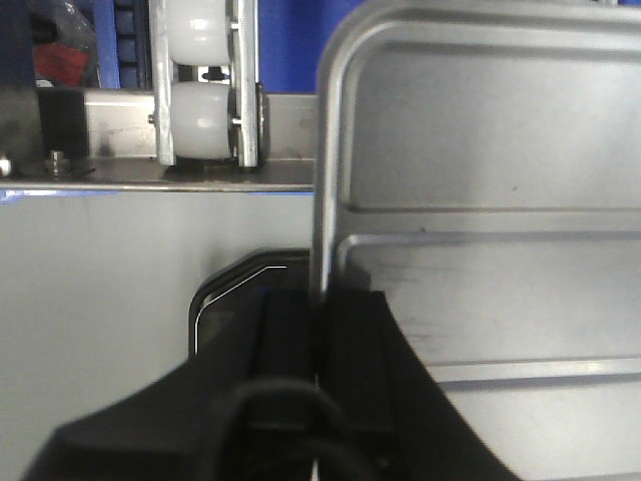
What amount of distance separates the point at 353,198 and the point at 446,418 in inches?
2.34

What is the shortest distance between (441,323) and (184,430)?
91mm

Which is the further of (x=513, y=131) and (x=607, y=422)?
(x=607, y=422)

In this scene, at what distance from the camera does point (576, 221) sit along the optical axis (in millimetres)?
133

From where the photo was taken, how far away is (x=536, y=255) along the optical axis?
0.134 meters

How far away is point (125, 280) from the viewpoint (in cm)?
91.1

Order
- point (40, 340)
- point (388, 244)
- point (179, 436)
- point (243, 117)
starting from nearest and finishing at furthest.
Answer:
point (179, 436)
point (388, 244)
point (243, 117)
point (40, 340)

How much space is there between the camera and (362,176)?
0.119 meters

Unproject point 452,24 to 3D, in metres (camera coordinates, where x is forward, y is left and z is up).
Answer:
(0.107, -0.031, 0.042)

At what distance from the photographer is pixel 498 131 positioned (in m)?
0.121

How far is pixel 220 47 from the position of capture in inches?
7.77

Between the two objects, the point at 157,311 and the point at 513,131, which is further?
the point at 157,311

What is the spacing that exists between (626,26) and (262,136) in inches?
5.58

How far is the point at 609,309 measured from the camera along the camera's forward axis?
14.5 centimetres

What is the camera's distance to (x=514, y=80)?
0.383ft

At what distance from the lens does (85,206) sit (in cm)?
92.1

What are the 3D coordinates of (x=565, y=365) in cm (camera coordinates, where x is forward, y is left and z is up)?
(15.0, -7.7, -4.4)

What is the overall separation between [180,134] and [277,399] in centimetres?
15.5

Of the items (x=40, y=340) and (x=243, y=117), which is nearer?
(x=243, y=117)

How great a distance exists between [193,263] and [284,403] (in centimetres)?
87.3

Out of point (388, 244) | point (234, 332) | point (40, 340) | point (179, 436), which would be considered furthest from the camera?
point (40, 340)

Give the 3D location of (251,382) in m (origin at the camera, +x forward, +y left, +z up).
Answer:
(0.078, 0.009, -0.026)
